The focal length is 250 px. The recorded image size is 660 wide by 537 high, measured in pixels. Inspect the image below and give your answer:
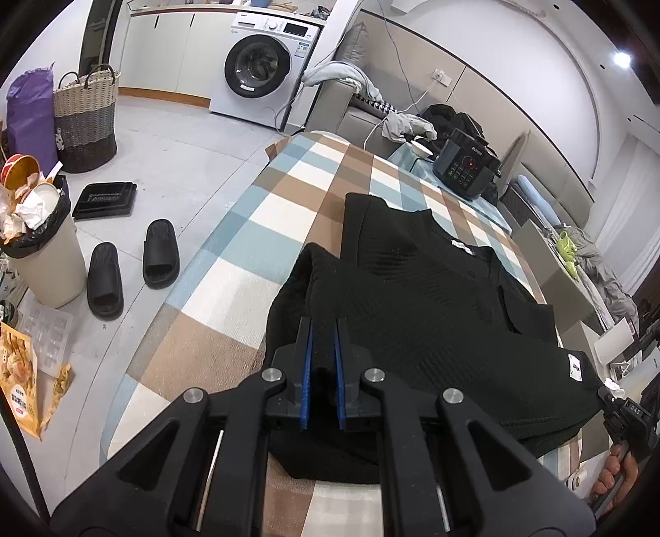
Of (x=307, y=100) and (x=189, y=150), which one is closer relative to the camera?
(x=189, y=150)

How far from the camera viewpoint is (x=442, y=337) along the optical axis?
0.761 feet

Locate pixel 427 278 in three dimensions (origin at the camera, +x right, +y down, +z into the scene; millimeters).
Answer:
(135, 16, 309)

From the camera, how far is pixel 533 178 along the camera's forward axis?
229.3 centimetres

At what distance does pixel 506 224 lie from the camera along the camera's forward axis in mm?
1180

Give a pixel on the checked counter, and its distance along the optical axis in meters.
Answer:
(231, 264), 0.243 meters

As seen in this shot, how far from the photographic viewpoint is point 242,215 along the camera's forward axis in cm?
29.8

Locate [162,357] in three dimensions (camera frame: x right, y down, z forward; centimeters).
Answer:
(-11.9, 6.9, 15.9)

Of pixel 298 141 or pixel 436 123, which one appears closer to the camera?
pixel 298 141

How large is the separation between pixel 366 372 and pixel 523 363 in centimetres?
33.3

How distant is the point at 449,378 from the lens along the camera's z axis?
20.2cm

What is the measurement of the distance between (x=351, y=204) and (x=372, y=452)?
0.298 meters

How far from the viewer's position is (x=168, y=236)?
2.663 feet

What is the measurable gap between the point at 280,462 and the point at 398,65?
8.793ft

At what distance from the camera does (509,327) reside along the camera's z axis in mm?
317

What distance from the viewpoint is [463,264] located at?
0.387m

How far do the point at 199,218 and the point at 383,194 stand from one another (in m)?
0.821

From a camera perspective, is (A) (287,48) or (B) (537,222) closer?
(A) (287,48)
